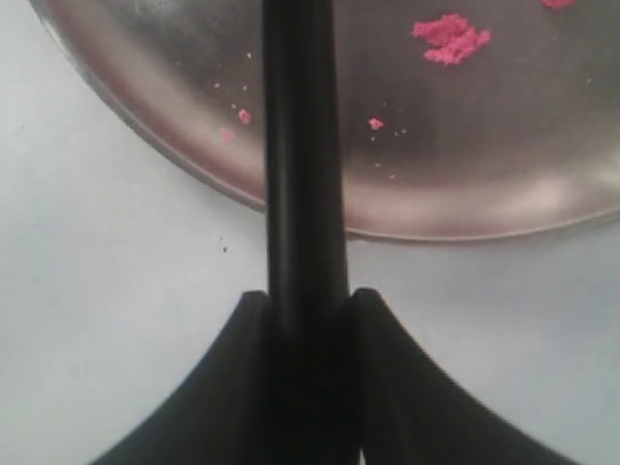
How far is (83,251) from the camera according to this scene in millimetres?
208

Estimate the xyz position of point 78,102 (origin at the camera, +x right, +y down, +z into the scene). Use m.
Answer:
(-0.082, -0.046, 0.199)

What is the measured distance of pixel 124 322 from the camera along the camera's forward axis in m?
0.21

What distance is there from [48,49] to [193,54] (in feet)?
0.21

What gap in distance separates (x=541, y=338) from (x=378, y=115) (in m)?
0.09

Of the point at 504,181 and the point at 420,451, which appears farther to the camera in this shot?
the point at 504,181

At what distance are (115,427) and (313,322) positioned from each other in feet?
0.49

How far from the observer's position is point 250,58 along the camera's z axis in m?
0.17

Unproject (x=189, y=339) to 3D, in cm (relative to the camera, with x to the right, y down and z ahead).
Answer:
(-4.4, 3.9, 20.8)

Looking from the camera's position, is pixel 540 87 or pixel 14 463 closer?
pixel 540 87

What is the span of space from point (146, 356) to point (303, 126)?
13.7 centimetres

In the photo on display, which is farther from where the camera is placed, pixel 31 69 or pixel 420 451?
pixel 31 69

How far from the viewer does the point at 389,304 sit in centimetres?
19.5

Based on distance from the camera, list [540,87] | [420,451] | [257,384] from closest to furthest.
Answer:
[420,451] < [257,384] < [540,87]

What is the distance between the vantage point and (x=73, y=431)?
0.724ft

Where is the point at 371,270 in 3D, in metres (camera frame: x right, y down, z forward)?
(0.021, 0.013, 0.194)

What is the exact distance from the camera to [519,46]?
165mm

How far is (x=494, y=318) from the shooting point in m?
0.19

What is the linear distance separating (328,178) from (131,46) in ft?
0.32

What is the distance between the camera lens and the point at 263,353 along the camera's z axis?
0.10 meters

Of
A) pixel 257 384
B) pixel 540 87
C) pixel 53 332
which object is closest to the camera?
pixel 257 384

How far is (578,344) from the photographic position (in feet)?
0.62

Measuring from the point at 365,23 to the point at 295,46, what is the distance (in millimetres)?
71
